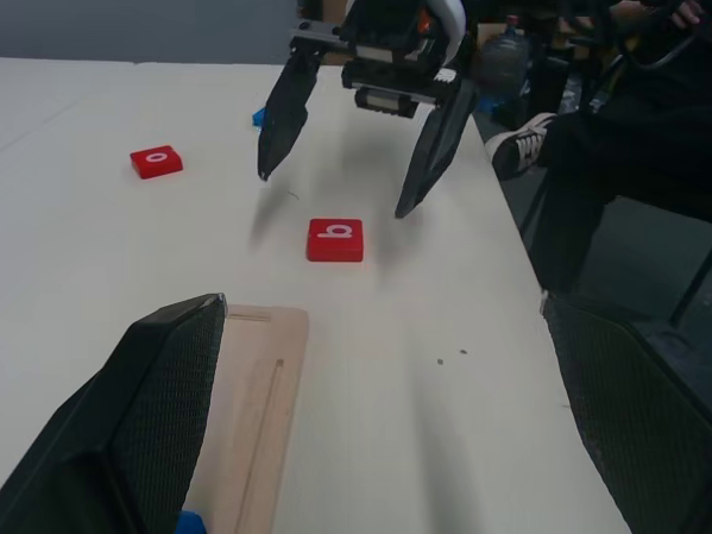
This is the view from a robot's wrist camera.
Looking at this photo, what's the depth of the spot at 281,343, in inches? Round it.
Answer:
9 in
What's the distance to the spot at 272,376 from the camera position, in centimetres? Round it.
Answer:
21 cm
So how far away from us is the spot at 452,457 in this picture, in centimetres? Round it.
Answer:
18 cm
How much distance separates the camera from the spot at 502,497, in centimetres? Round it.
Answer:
17 cm
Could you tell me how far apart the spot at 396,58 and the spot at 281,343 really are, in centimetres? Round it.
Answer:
15 cm
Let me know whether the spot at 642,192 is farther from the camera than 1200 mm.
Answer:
No
